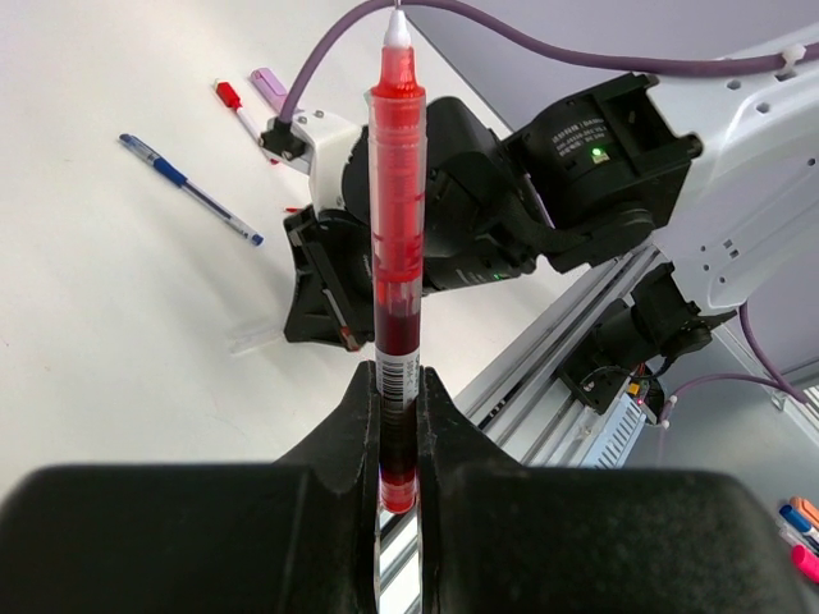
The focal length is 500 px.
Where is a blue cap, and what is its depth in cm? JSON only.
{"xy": [797, 521], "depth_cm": 3.2}
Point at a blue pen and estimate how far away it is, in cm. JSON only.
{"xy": [143, 152], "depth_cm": 43.1}
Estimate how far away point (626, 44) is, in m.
0.731
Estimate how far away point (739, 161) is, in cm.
25.0
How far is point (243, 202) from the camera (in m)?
0.463
